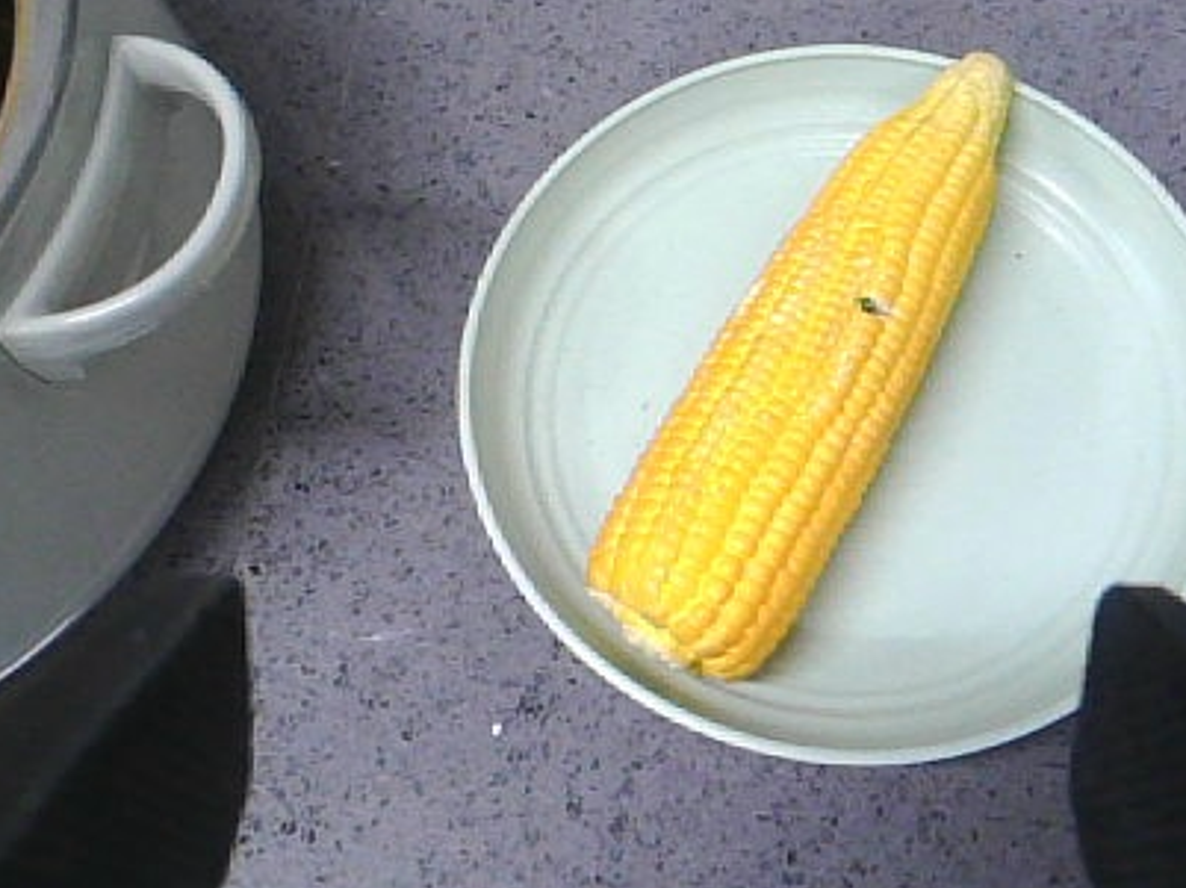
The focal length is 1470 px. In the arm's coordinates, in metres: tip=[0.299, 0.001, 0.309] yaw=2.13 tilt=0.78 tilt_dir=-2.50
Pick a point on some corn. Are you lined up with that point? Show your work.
Corn: at (733, 508)
Where the gripper would land if lowered straight down: (740, 867)
Error right in the image ≈ 0.000 m
Error up in the image ≈ 0.072 m
Image right, in the arm's axes = (cos(yaw), sin(yaw)) = (cos(2.13), sin(2.13)) = (-0.531, 0.848)
Image up, in the arm's axes = (-sin(yaw), cos(yaw)) = (-0.848, -0.531)
Move = error right · image right + error up · image up = 0.000 · (-0.531, 0.848) + 0.072 · (-0.848, -0.531) = (-0.061, -0.038) m
Target = tip + move = (0.299, 0.001) + (-0.061, -0.038) = (0.238, -0.037) m
Length of the move = √((-0.061)² + (-0.038)²) = 0.072 m
Lined up (within 0.02 m)? 0.072 ≥ 0.02, so no
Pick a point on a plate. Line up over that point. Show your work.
Plate: at (1069, 455)
Where the gripper would land if lowered straight down: (740, 867)
Error right in the image ≈ 0.084 m
Error up in the image ≈ 0.097 m
Image right, in the arm's axes = (cos(yaw), sin(yaw)) = (cos(2.13), sin(2.13)) = (-0.531, 0.848)
Image up, in the arm's axes = (-sin(yaw), cos(yaw)) = (-0.848, -0.531)
Move = error right · image right + error up · image up = 0.084 · (-0.531, 0.848) + 0.097 · (-0.848, -0.531) = (-0.127, 0.020) m
Target = tip + move = (0.299, 0.001) + (-0.127, 0.020) = (0.172, 0.021) m
Length of the move = √((-0.127)² + 0.020²) = 0.129 m
Lined up already (within 0.02 m)? 0.129 ≥ 0.02, so no
